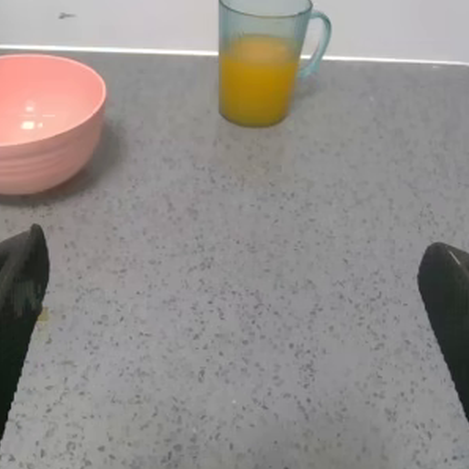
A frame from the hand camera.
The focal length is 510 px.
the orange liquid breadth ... 0.070 m
